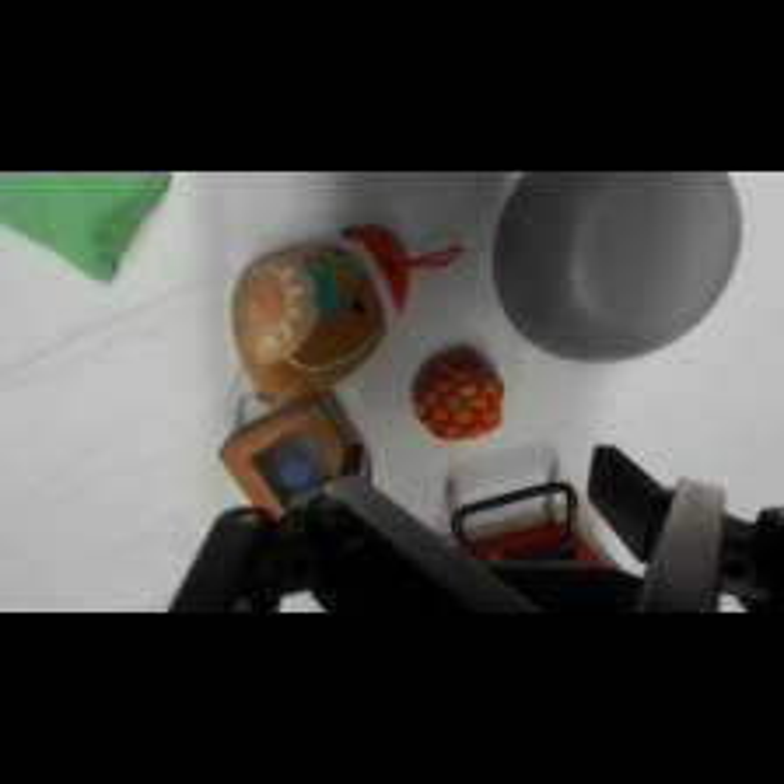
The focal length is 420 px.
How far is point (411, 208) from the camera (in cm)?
31.2
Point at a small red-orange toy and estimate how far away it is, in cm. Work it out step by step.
Position in the image: (460, 397)
Endpoints: (414, 395), (502, 395)
Size in pixels = 502 - 414 = 88 px
Physical size ≈ 6.4 cm
Depth = focal length * physical size / size in pixels = 420 * 6.4 / 88 = 30.5 cm
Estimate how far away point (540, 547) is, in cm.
37.4
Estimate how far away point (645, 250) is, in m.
0.28
